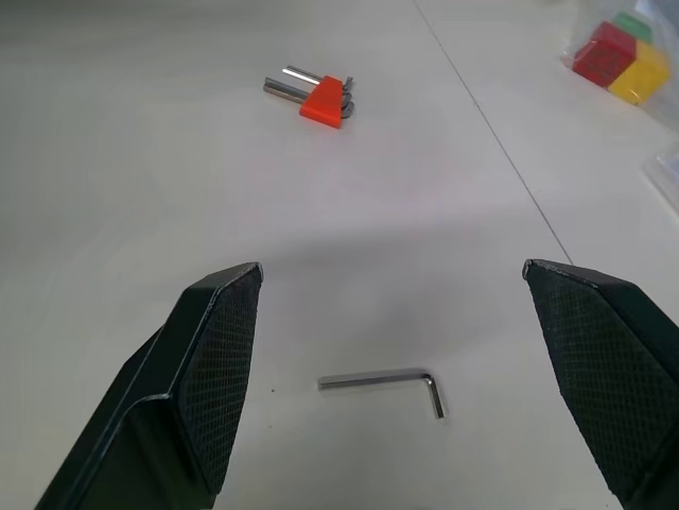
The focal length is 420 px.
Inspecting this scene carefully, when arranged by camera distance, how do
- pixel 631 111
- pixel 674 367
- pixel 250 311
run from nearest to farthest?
pixel 674 367 → pixel 250 311 → pixel 631 111

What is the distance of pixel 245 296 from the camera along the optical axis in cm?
9.0

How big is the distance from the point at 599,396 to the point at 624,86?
20.50 inches

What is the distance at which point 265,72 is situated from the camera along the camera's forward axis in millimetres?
325

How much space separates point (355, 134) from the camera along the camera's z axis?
323 mm

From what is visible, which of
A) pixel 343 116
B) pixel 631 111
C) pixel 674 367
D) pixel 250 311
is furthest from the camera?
pixel 631 111

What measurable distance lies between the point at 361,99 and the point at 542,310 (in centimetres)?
28.6

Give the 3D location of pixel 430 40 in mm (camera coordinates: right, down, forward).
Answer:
(98, -218, 425)

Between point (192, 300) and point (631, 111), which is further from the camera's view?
point (631, 111)

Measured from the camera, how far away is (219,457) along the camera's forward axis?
71 millimetres

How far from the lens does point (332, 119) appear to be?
0.309m

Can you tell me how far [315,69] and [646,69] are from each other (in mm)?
362

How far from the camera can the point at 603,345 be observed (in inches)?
2.82

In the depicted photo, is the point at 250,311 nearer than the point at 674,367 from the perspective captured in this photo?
No

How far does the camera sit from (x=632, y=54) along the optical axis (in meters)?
0.433

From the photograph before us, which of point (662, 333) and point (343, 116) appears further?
point (343, 116)

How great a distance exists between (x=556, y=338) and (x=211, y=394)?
0.233 feet

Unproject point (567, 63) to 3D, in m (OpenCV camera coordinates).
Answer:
(0.276, -0.226, 0.489)

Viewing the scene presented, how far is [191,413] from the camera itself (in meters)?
0.062

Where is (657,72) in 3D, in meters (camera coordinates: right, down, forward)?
(0.341, -0.191, 0.436)

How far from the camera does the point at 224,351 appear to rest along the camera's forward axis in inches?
2.94

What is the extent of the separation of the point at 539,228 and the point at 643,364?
29.4 centimetres
